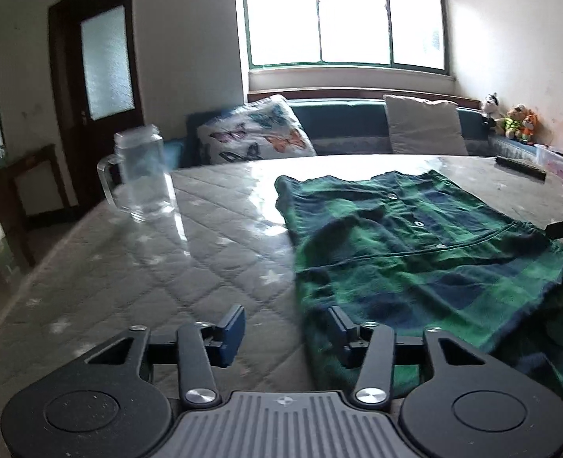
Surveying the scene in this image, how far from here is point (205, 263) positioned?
1.068 ft

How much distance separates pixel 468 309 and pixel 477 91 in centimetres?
281.4

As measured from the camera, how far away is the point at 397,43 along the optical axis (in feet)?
7.693

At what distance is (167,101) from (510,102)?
2.679 m

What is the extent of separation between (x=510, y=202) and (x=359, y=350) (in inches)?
20.29

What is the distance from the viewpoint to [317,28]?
2312 millimetres

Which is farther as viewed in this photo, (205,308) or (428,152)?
(428,152)

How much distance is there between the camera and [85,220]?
1.572 ft

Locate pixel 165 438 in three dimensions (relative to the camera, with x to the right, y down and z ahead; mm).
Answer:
(-25, 44, 46)

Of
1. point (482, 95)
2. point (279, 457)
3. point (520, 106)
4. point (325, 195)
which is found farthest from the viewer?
point (482, 95)

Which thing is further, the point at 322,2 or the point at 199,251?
the point at 322,2

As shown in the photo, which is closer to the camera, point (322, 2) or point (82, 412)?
point (82, 412)

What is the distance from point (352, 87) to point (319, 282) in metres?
2.499

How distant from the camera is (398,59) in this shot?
95.43 inches

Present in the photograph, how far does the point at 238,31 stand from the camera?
1716 millimetres

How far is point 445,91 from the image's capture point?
2.437m

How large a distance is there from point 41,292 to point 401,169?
67.7 centimetres

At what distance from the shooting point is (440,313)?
20.8 cm

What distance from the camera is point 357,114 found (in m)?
1.876

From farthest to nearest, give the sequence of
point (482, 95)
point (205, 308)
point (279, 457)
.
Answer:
point (482, 95)
point (205, 308)
point (279, 457)

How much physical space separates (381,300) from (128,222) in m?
0.412

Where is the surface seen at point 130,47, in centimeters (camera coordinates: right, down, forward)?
(-113.0, -137.0, 167.9)

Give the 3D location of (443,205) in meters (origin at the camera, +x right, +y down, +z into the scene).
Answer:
(0.259, -0.039, 0.419)
